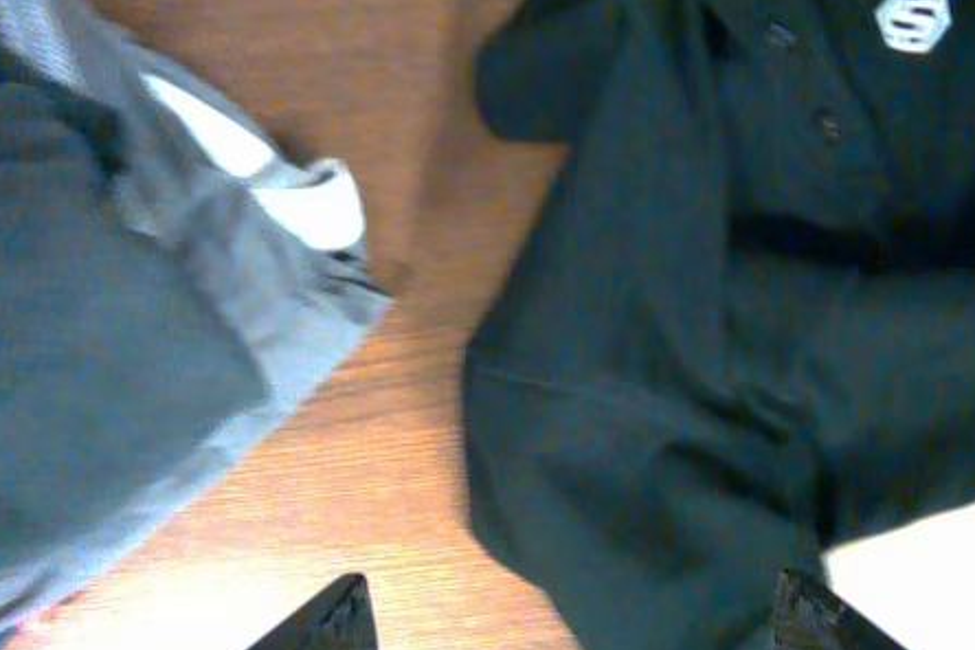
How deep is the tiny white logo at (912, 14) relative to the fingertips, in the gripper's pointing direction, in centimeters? 24.3 cm.
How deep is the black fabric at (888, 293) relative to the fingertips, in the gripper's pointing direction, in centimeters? 18.1 cm.
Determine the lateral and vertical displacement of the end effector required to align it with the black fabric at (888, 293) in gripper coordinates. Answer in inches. 4.6 in to the right / 0.9 in down.
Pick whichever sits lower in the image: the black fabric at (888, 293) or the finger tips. The finger tips.
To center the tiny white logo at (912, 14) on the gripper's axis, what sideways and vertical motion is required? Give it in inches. 5.2 in to the right / 2.8 in up.
